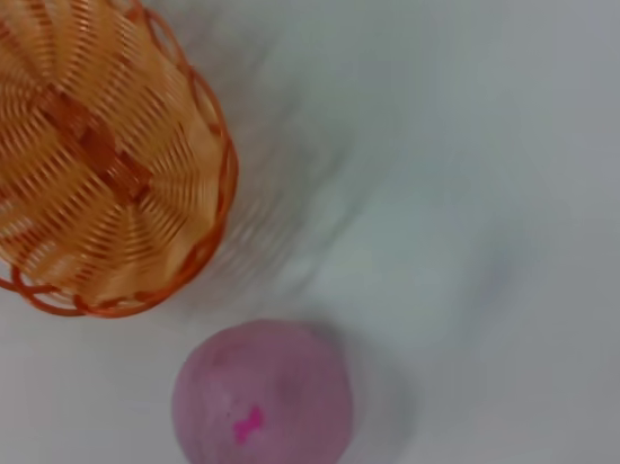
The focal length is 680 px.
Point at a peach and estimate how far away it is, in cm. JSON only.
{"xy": [262, 398], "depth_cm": 23.5}
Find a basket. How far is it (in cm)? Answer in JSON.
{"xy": [64, 148], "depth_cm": 30.2}
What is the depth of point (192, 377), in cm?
24.9
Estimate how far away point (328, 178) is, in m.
0.278
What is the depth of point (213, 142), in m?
0.260
